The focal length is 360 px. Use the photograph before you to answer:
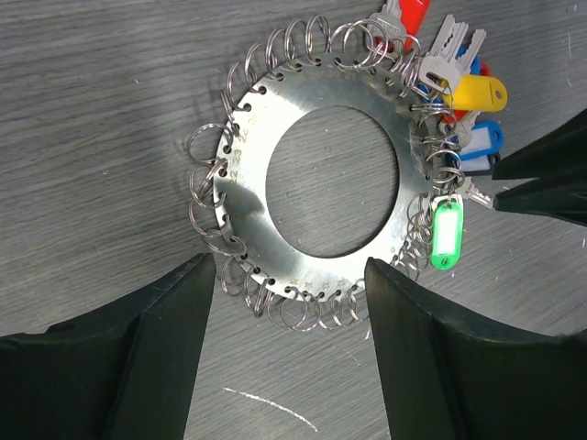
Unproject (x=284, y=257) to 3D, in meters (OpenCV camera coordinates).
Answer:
(-0.005, 0.020, 0.202)

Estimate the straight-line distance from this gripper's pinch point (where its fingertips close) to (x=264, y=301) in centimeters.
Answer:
6.2

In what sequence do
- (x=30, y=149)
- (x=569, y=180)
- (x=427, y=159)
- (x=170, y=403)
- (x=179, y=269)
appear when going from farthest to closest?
1. (x=427, y=159)
2. (x=569, y=180)
3. (x=30, y=149)
4. (x=179, y=269)
5. (x=170, y=403)

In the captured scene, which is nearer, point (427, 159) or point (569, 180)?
point (569, 180)

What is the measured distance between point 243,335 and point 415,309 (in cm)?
13.4

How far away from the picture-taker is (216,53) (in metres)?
0.167

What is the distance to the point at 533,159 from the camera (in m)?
0.202

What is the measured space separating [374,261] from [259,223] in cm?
7.6

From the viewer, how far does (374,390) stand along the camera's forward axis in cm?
25.2

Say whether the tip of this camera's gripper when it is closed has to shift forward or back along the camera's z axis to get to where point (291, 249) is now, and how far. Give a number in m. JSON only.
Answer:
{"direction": "forward", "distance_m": 0.053}

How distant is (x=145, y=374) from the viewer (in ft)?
0.265

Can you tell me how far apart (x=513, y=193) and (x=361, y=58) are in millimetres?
113

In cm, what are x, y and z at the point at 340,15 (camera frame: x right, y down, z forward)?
(2.5, -10.9, 18.7)

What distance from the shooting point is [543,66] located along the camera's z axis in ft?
0.837

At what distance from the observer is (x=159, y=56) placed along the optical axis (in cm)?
15.8

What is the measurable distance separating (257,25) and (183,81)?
4.5cm

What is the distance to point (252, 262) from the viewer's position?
0.639ft

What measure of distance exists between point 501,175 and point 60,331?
0.235 m

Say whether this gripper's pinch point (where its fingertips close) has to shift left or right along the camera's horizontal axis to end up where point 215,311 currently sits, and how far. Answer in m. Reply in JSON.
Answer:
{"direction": "left", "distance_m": 0.039}

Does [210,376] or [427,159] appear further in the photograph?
[427,159]

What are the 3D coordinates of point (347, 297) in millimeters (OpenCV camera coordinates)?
(33, 47, 225)

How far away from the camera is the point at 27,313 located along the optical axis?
0.157 m

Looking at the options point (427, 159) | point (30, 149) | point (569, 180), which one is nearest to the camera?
point (30, 149)

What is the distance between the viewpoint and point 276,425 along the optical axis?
22.4 cm

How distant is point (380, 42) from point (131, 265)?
17.6cm

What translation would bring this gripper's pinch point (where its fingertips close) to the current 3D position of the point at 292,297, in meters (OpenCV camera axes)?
(0.001, 0.027, 0.058)

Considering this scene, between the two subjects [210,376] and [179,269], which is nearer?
[179,269]
